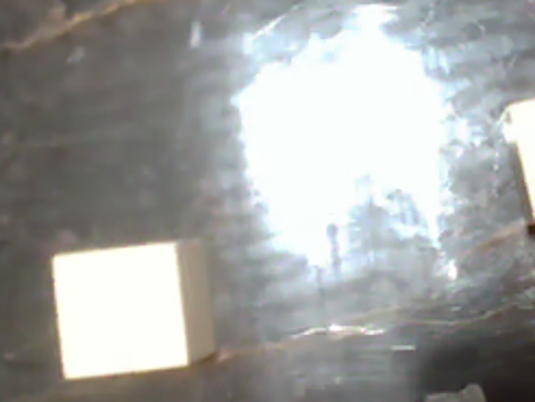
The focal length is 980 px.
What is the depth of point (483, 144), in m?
0.265
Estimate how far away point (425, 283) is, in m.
0.264
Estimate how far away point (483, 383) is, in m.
0.262
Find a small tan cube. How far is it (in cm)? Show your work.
Location: (129, 287)
Edge pixels: (127, 248), (140, 369)
Apparent span = sqrt((140 - 127)^2 + (369 - 248)^2) = 122 px
True span ≈ 2.9 cm
Distance = focal length * true span / apparent span = 980 * 2.9 / 122 = 23.3 cm
